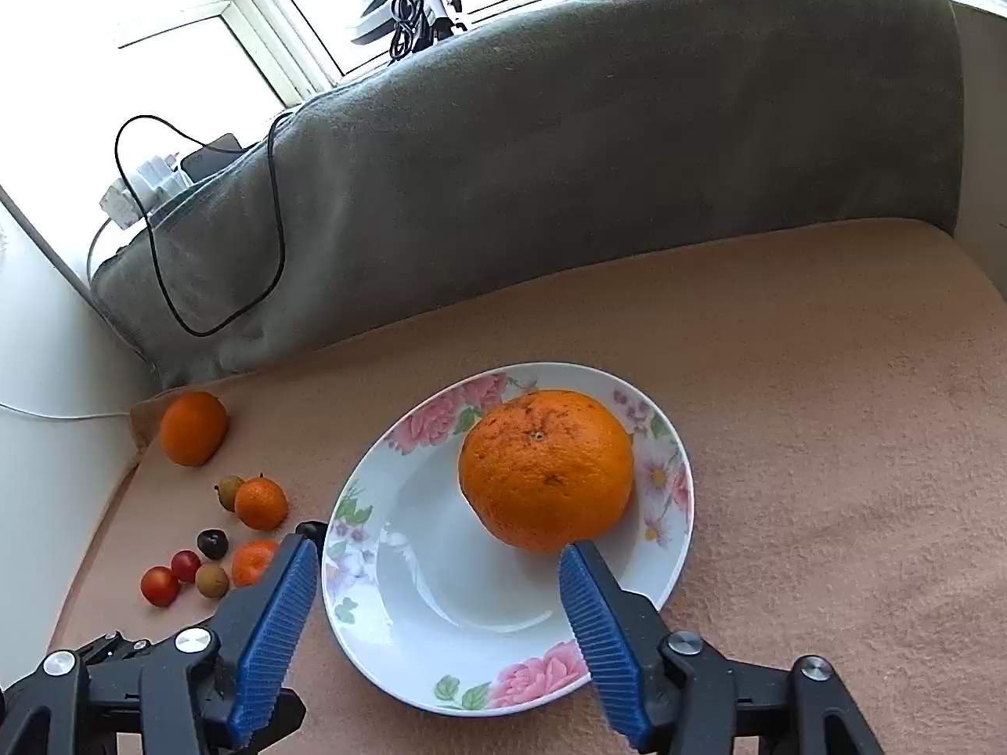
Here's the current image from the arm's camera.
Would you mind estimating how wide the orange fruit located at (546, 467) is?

Around 6.9 centimetres, I'd say.

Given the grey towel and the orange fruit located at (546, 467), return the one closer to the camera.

The nearer one is the orange fruit.

